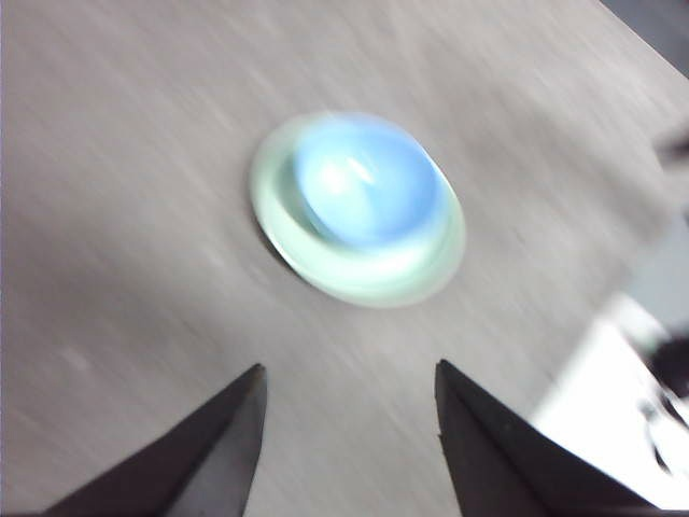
Question: Is the plate near <366, 270> positioned less than 20 centimeters from the arm's fingertips? Reply YES or NO.
Answer: NO

Question: What's the fingertip-to-target distance if the target is the bowl near <366, 186>? No need to be exact.
Answer: approximately 38 centimeters

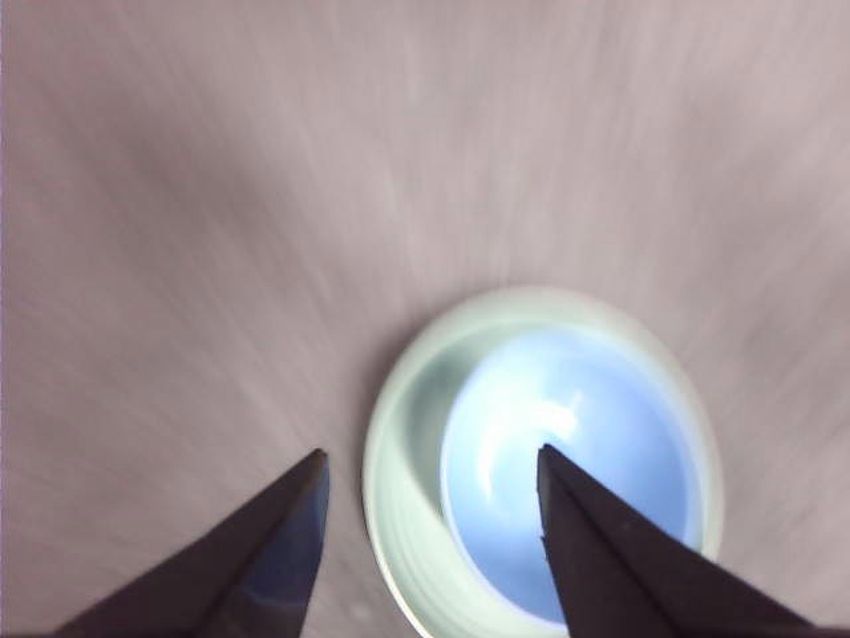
Question: Is the bowl near <620, 428> positioned less than 57 centimeters from the arm's fingertips? Reply YES or NO.
Answer: YES

